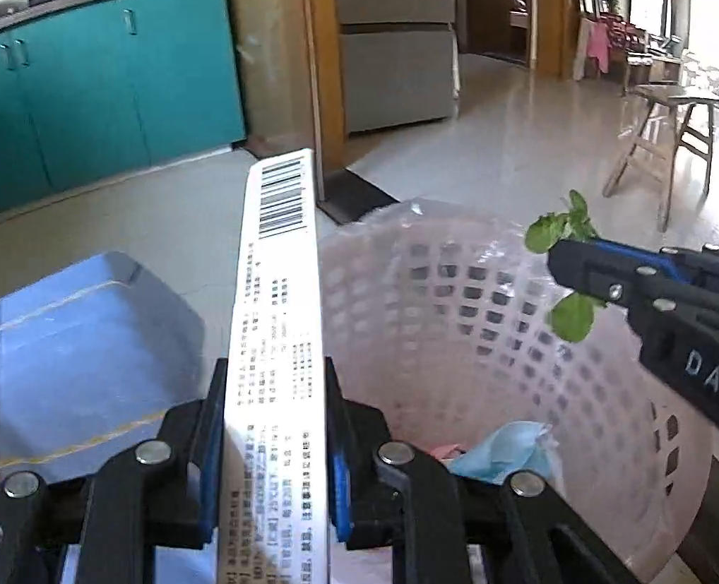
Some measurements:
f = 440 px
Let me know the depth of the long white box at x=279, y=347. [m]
0.10m.

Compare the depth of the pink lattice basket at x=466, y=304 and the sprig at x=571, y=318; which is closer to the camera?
The sprig.

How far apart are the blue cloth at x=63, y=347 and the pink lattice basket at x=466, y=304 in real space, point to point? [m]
0.31m.

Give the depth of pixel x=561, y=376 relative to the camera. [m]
0.31m.

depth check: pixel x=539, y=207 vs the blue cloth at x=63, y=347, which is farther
Pixel x=539, y=207.

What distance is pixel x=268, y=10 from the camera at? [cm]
115cm.

